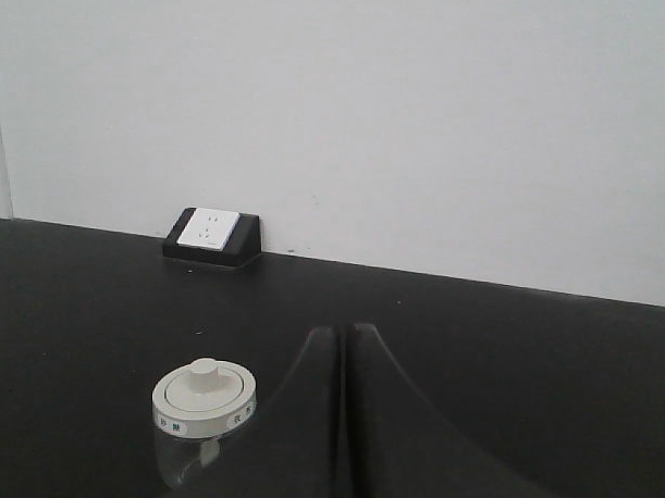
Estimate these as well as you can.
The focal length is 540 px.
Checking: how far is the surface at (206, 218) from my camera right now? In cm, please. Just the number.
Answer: 95.9
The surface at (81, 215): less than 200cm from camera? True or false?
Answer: true
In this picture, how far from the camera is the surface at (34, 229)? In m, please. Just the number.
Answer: 1.074
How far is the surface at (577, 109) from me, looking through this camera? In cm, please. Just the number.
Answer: 74.8
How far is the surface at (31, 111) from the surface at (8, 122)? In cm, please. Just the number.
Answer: 6.5
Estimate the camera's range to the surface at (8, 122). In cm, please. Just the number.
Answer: 107.2
